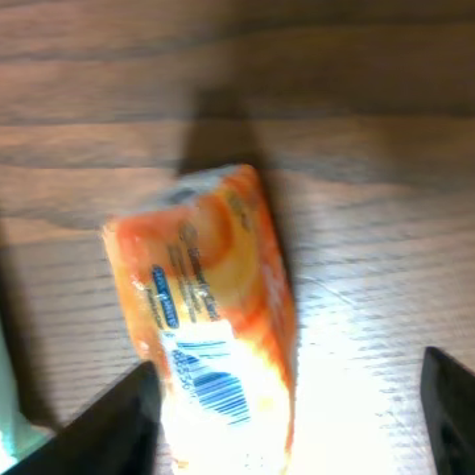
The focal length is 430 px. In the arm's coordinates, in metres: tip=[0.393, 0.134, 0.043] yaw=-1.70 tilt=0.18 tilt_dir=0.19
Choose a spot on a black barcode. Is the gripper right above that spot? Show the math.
Black barcode: pixel (218, 387)
Going straight down, the gripper lands at: (280, 380)
Gap right in the image ≈ -0.013 m
Gap up in the image ≈ 0.002 m
Image right, in the arm's axes = (cos(yaw), sin(yaw)) = (cos(-1.70), sin(-1.70)) = (-0.129, -0.992)
Image up, in the arm's axes = (-sin(yaw), cos(yaw)) = (0.992, -0.129)
Move = gap right × image right + gap up × image up = -0.013 × (-0.129, -0.992) + 0.002 × (0.992, -0.129) = (0.004, 0.013) m
New position = tip + move = (0.393, 0.134) + (0.004, 0.013) = (0.397, 0.147) m
Distance to move = √(0.004² + 0.013²) = 0.014 m
Lined up (within 0.02 m)? 0.014 < 0.02, so yes
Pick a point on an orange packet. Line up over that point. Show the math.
Orange packet: pixel (194, 252)
Going straight down, the gripper lands at: (280, 380)
Gap right in the image ≈ -0.017 m
Gap up in the image ≈ 0.033 m
Image right, in the arm's axes = (cos(yaw), sin(yaw)) = (cos(-1.70), sin(-1.70)) = (-0.129, -0.992)
Image up, in the arm's axes = (-sin(yaw), cos(yaw)) = (0.992, -0.129)
Move = gap right × image right + gap up × image up = -0.017 × (-0.129, -0.992) + 0.033 × (0.992, -0.129) = (0.035, 0.013) m
New position = tip + move = (0.393, 0.134) + (0.035, 0.013) = (0.428, 0.147) m
Distance to move = √(0.035² + 0.013²) = 0.037 m
Lined up already (within 0.02 m)? 0.037 ≥ 0.02, so no
